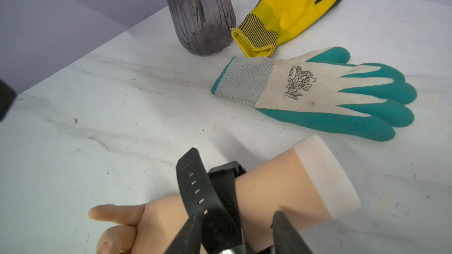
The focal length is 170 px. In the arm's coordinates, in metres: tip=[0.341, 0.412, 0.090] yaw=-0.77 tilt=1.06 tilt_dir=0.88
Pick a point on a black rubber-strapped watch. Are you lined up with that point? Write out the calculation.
Black rubber-strapped watch: at (219, 212)
Spot straight below the gripper: (237, 222)
Offset right in the image ≈ -0.010 m
Offset up in the image ≈ 0.004 m
Image right, in the arm's axes = (cos(yaw), sin(yaw)) = (cos(-0.77), sin(-0.77)) = (0.718, -0.696)
Image up, in the arm's axes = (-sin(yaw), cos(yaw)) = (0.696, 0.718)
Move = offset right × image right + offset up × image up = -0.010 × (0.718, -0.696) + 0.004 × (0.696, 0.718) = (-0.004, 0.010) m
New position = tip + move = (0.341, 0.412) + (-0.004, 0.010) = (0.337, 0.422) m
Length of the move = √((-0.004)² + 0.010²) = 0.011 m
Lined up (within 0.02 m)? 0.011 < 0.02, so yes
